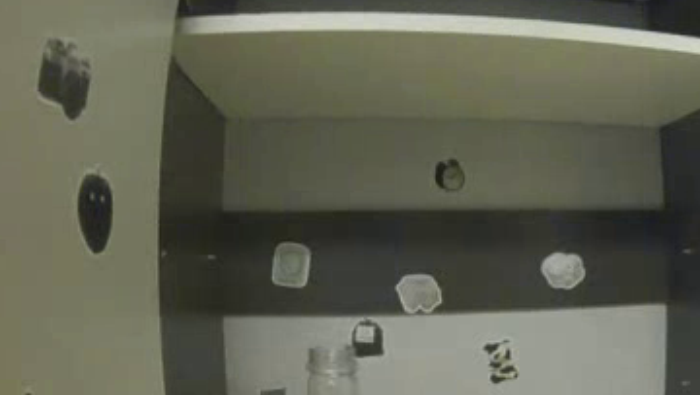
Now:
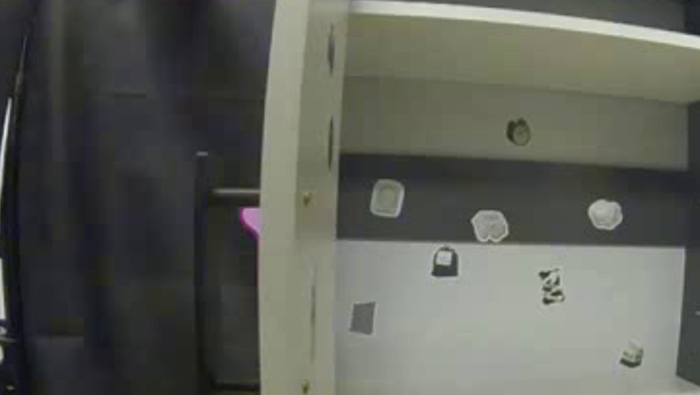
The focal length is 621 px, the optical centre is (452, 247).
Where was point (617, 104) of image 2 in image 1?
[570, 132]
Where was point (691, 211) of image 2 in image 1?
[670, 259]
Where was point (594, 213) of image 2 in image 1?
[548, 269]
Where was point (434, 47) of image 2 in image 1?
[318, 72]
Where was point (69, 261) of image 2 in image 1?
out of view
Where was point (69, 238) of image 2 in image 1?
out of view
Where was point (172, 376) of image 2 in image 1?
out of view
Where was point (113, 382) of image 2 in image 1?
out of view
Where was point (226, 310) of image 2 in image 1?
out of view
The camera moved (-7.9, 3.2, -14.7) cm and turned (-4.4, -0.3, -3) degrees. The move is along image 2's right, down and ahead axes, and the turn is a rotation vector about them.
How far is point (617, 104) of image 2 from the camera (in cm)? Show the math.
Match in image 1: (570, 132)
Lens distortion: too large to triangulate
Estimated depth ≈ 79.8 cm
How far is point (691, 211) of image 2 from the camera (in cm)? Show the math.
Match in image 1: (670, 259)
Lens distortion: too large to triangulate
Estimated depth ≈ 80.9 cm
